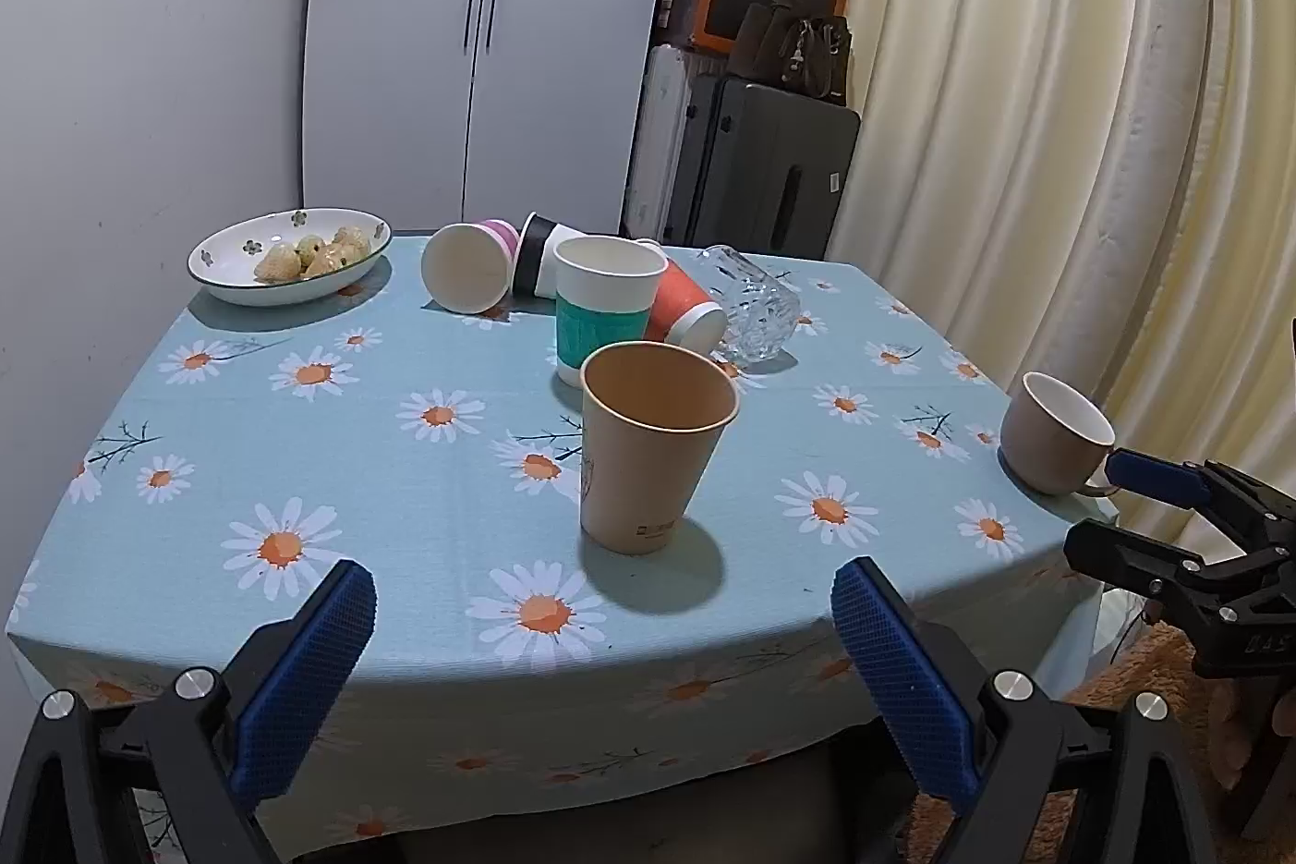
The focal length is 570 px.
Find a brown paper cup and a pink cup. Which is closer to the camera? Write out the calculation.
Brown paper cup: at (650, 449), depth ≈ 23.5 cm
Pink cup: at (472, 264), depth ≈ 44.7 cm
Comparison: 23.5 < 44.7
Answer: brown paper cup
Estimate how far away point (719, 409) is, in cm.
26.2
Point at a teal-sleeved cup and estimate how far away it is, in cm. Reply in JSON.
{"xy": [605, 309], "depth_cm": 35.3}
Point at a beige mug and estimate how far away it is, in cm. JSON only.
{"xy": [1055, 436], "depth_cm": 33.6}
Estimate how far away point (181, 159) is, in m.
0.738
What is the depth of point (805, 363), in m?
0.483
